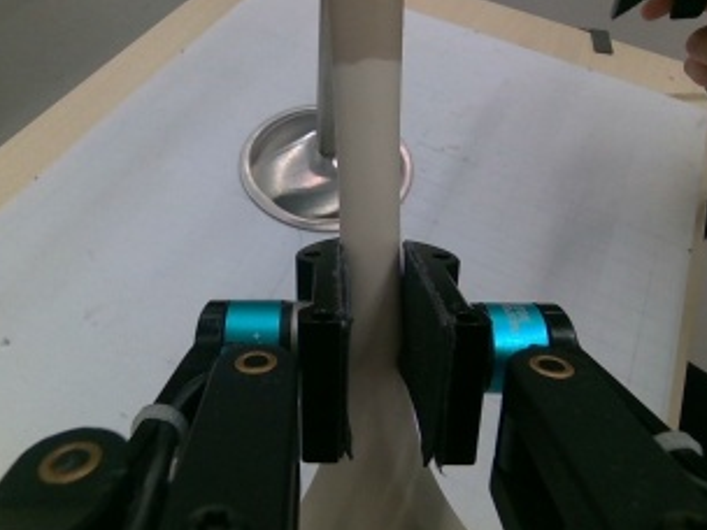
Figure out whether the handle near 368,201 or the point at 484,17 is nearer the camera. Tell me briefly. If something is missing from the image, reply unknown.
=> The handle near 368,201 is closer to the camera.
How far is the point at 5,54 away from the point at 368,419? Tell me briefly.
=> Looks like 1.803 m.
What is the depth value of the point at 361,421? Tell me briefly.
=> 0.105 m from the camera.
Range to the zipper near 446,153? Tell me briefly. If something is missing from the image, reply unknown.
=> unknown
